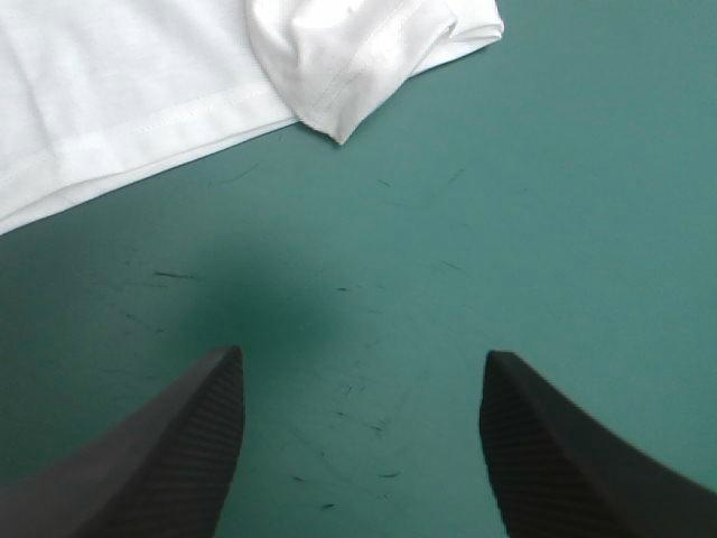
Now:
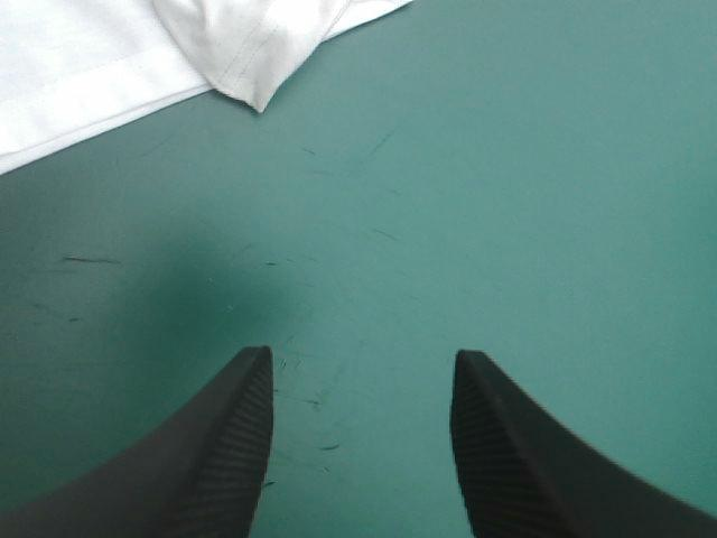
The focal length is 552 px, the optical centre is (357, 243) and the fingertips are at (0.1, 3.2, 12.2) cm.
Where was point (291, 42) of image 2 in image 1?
[376, 80]
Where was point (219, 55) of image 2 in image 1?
[308, 91]
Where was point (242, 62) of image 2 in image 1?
[329, 97]
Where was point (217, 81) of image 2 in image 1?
[304, 114]
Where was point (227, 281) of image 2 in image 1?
[300, 303]
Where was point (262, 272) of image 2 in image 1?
[333, 297]
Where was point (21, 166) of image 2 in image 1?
[123, 186]
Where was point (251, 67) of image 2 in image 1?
[337, 103]
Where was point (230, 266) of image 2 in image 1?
[303, 288]
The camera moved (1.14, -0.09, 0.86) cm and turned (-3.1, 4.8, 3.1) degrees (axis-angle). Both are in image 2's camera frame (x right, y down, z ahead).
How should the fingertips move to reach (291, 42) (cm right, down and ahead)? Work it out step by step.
In image 1: (376, 80)
Lens distortion: small
Without the rotation = (376, 80) rotated by (3.1, -4.8, -3.1) degrees = (320, 47)
Parallax in x = 320 - 291 = 29 px
Pixels from centre = 320 - 357 = -37 px
Depth = (focal length * move right - pixels from centre * move ahead) / parallax = (552 * 1.14 - (-37) * 0.86) / 29 = (629.28 - (-31.82)) / 29 = 661.1 / 29 = 22.8 cm
Right of the camera = (x - centre x) * depth / focal length = (291 - 357) * 22.8 / 552 = -2.7 cm
Down from the camera = (y - centre y) * depth / focal length = (42 - 243) * 22.8 / 552 = -8.3 cm
Offset = (right, down, depth) - fingertips = (-2.7, -8.3, 22.8) - (0.1, 3.2, 12.2) = (-2.8, -11.5, 10.6) cm
Between the fingers? no
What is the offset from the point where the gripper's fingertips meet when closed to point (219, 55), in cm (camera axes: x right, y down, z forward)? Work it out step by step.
In image 1: (308, 91)
Lens distortion: small
Without the rotation = (308, 91) rotated by (3.1, -4.8, -3.1) degrees = (250, 61)
Parallax in x = 250 - 219 = 31 px
Pixels from centre = 250 - 357 = -107 px
Depth = (focal length * move right - pixels from centre * move ahead) / parallax = (552 * 1.14 - (-107) * 0.86) / 31 = (629.28 - (-92.02)) / 31 = 721.3 / 31 = 23.3 cm
Right of the camera = (x - centre x) * depth / focal length = (219 - 357) * 23.3 / 552 = -5.8 cm
Down from the camera = (y - centre y) * depth / focal length = (55 - 243) * 23.3 / 552 = -7.9 cm
Offset = (right, down, depth) - fingertips = (-5.8, -7.9, 23.3) - (0.1, 3.2, 12.2) = (-5.9, -11.1, 11.1) cm
Between the fingers? no
